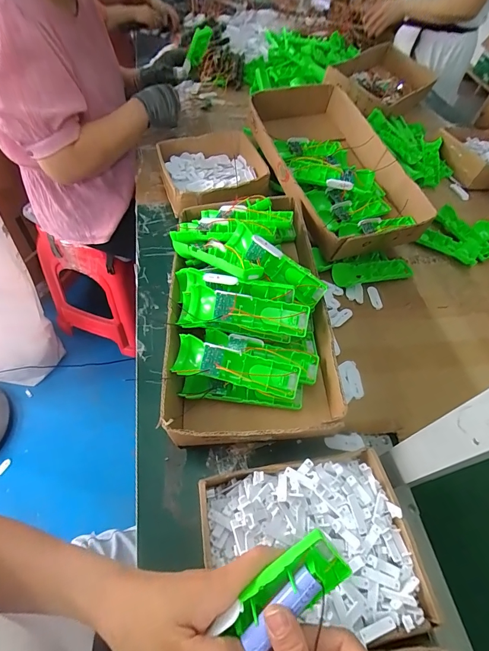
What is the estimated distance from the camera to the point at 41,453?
1122mm

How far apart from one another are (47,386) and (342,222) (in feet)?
3.790

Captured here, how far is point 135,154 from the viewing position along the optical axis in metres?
0.806

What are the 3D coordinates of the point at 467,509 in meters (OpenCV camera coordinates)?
(0.450, 0.370, 0.691)

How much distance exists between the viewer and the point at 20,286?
1030 mm

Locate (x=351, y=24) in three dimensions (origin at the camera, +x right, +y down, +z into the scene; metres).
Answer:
(0.361, -1.021, 1.162)

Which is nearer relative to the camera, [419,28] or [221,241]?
[221,241]

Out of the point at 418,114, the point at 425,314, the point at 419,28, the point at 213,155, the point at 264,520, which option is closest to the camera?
the point at 264,520

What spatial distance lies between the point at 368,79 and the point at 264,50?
471 mm

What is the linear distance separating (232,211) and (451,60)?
4.175 feet

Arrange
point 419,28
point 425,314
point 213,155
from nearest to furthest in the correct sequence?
point 425,314 < point 213,155 < point 419,28

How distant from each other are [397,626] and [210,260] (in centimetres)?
45.7

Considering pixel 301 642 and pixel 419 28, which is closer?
pixel 301 642

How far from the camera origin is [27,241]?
3.902ft

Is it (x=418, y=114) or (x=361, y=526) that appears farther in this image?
(x=418, y=114)

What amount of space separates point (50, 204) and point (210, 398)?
69.3cm

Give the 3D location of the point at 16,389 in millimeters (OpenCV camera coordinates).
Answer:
(-799, 224, 1204)

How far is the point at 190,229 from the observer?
0.552 m

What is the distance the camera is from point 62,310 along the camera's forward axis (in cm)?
125.3

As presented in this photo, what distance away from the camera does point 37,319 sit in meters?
1.115

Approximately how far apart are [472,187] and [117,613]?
1.033m

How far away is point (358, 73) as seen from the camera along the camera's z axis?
3.378 ft

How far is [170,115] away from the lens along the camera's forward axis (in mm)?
827
